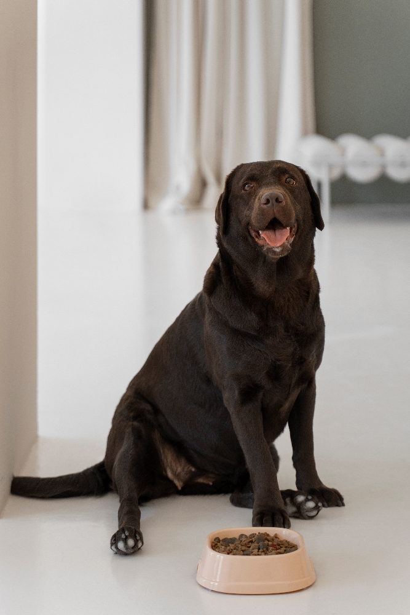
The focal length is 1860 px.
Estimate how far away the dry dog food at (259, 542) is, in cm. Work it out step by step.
Endpoints: (211, 547), (296, 545)
True span ≈ 15.6 cm
Span in the image = √((296 - 211)² + (547 - 545)²) = 85 px
Depth = focal length · true span / span in the image = 1860 · 15.6 / 85 = 341.4 cm
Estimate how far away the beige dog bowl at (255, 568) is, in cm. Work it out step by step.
Endpoints: (197, 566), (313, 566)
True span ≈ 20.8 cm
Span in the image = 313 - 197 = 116 px
Depth = focal length · true span / span in the image = 1860 · 20.8 / 116 = 333.5 cm
